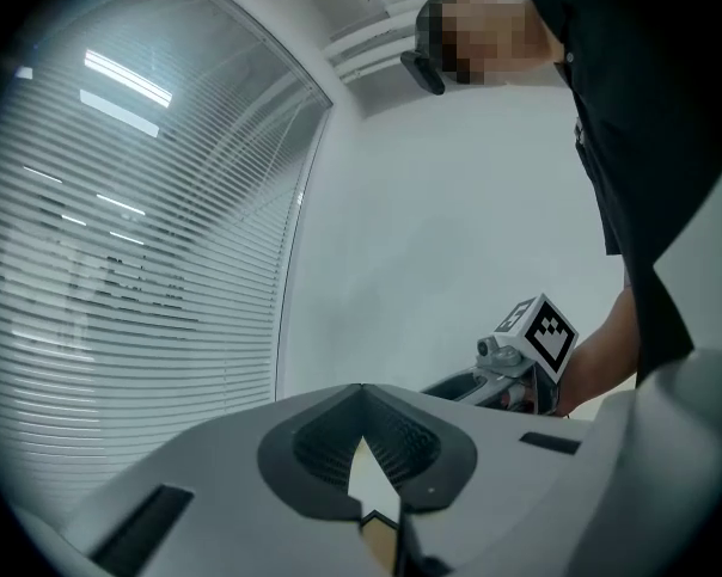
What's the range from the camera to the spot at pixel <254, 310>?
[A] 51 centimetres
[B] 25 centimetres
Answer: A
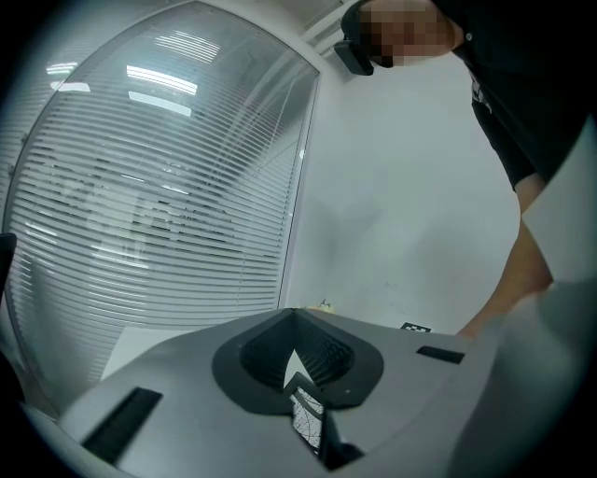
What's the range from the camera to the spot at pixel <365, 188>?
[A] 63 centimetres
[B] 29 centimetres
Answer: A
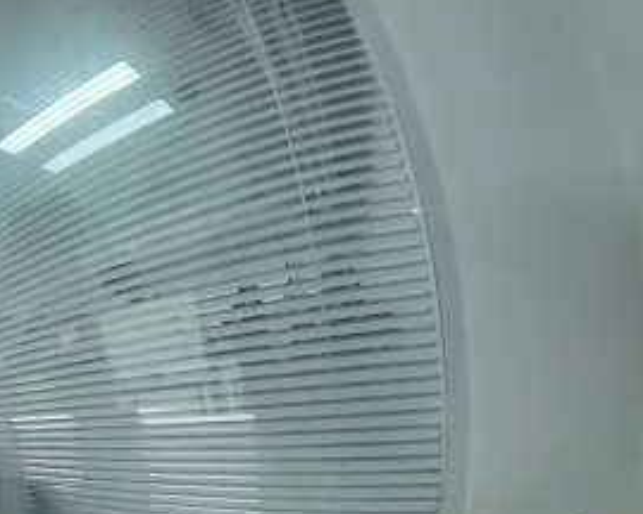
What's the range from the camera to the spot at pixel <348, 408>?
[A] 108 centimetres
[B] 54 centimetres
[C] 217 centimetres
Answer: B
